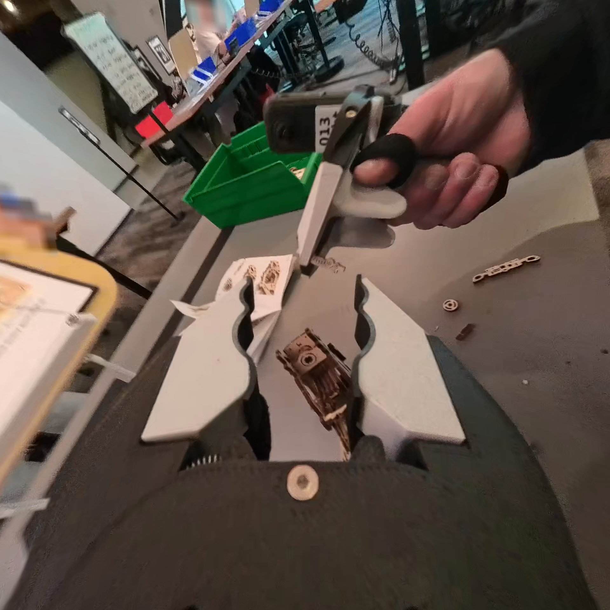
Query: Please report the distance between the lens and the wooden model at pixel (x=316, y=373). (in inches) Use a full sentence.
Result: In this image, the depth of the wooden model at pixel (x=316, y=373) is roughly 8.4 inches.
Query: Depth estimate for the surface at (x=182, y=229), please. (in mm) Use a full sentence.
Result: The surface at (x=182, y=229) appears at a camera distance of 2761 millimetres.
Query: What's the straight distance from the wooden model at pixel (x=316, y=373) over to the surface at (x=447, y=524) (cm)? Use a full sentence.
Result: The Euclidean distance from the wooden model at pixel (x=316, y=373) to the surface at (x=447, y=524) measures 17.2 centimetres.
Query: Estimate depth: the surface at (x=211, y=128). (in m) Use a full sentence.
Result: The camera sees the surface at (x=211, y=128) at a depth of 2.540 metres.
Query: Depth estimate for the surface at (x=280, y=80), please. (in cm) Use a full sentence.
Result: The camera sees the surface at (x=280, y=80) at a depth of 360.9 centimetres.
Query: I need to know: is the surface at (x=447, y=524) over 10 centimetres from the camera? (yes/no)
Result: no
